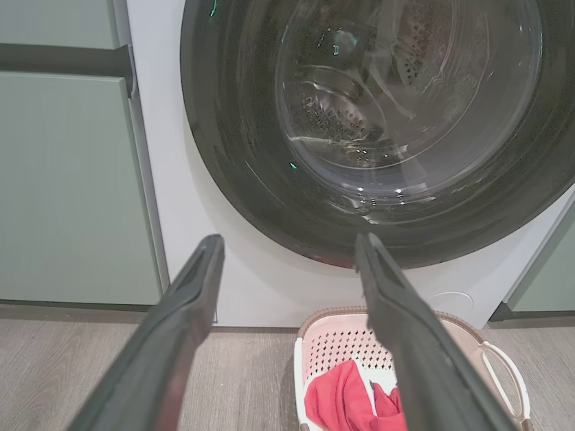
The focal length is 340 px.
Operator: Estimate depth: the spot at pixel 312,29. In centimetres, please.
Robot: 36 cm.
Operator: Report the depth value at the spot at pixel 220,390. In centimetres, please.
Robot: 58 cm.
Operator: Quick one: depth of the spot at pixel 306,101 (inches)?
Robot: 16 in.
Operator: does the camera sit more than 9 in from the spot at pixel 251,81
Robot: Yes.
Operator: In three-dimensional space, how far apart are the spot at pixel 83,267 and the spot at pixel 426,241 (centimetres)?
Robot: 53 cm.
